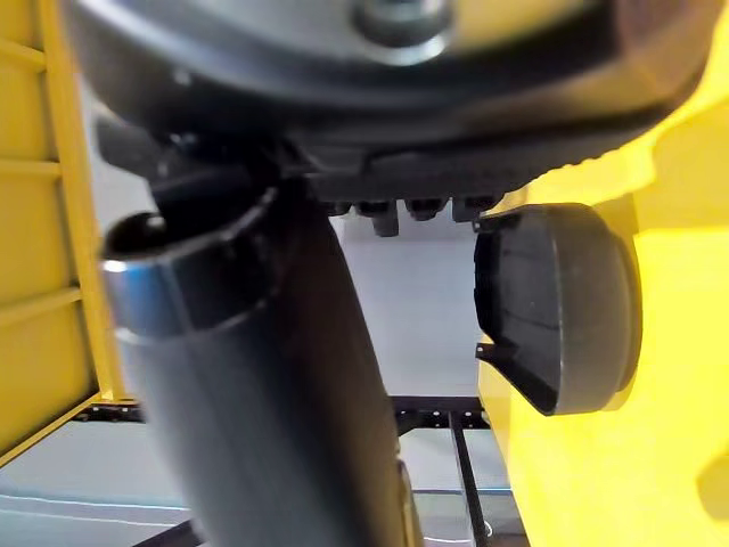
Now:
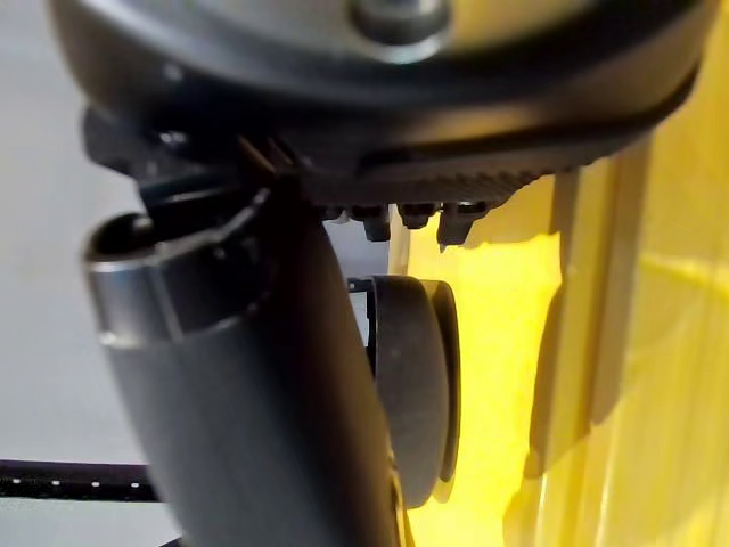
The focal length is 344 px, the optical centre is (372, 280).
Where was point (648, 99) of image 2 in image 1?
on the gripper
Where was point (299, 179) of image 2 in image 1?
on the gripper
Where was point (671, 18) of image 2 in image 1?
on the gripper
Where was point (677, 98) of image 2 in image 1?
on the gripper
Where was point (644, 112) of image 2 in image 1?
on the gripper
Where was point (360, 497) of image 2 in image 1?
on the gripper
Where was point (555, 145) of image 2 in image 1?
on the gripper
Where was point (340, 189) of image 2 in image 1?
on the gripper
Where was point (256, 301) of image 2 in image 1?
on the gripper
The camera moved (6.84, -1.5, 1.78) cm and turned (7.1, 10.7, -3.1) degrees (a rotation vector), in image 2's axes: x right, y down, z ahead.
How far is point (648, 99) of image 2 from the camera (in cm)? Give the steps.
Same point in image 1: it moves with the camera, so can't triangulate
Estimated depth ≈ 4.8 cm
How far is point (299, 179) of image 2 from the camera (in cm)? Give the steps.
Same point in image 1: it moves with the camera, so can't triangulate
Estimated depth ≈ 5.9 cm
